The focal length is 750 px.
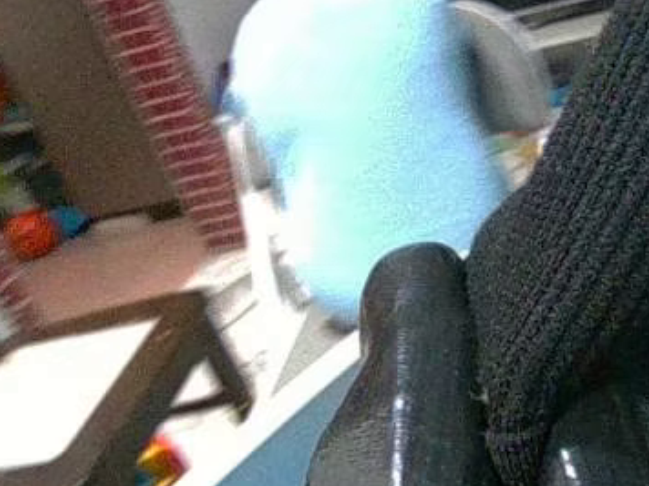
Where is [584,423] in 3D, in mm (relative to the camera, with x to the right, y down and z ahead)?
(22, 15, 60)

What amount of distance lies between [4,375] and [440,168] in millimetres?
674

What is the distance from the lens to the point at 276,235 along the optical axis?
3.246ft

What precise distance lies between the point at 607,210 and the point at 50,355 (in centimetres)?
112.0

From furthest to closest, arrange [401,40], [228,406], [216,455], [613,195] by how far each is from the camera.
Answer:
[228,406] > [401,40] > [216,455] > [613,195]

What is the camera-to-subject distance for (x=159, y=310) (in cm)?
110.4

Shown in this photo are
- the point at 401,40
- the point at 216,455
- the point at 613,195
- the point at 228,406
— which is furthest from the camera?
the point at 228,406

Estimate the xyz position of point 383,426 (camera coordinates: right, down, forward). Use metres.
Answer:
(0.005, 0.016, 0.062)

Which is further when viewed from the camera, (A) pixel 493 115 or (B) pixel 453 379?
(A) pixel 493 115

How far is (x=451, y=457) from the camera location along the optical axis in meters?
0.059

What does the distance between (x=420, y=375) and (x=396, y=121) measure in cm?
83.7

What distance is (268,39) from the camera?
0.930 metres

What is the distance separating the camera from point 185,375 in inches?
39.85

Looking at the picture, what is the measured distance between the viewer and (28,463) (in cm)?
89.5

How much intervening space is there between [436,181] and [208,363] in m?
0.447

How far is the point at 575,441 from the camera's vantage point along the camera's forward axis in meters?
0.059

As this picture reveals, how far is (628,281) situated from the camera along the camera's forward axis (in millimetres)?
59

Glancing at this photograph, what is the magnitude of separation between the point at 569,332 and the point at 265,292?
0.955m

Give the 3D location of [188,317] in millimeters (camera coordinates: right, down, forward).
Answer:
(-185, 104, 1059)

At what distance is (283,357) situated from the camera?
36.33 inches

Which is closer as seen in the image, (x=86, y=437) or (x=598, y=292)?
(x=598, y=292)

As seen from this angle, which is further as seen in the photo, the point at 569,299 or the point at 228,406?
the point at 228,406
